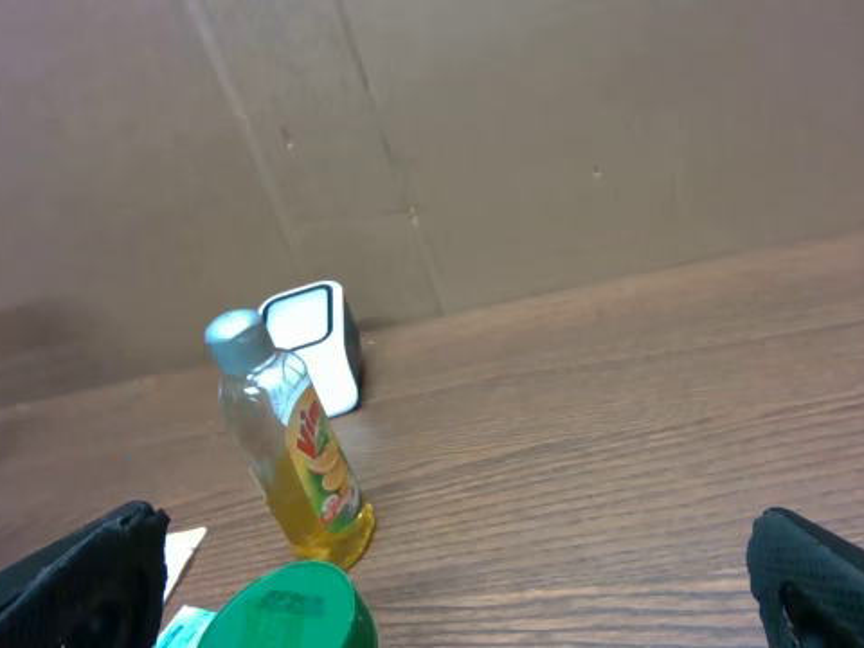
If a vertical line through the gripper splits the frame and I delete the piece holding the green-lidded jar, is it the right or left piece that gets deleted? Left.
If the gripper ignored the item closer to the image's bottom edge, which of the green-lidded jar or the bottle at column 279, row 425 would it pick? The bottle.
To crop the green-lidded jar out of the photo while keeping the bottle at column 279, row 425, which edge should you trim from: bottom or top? Bottom.
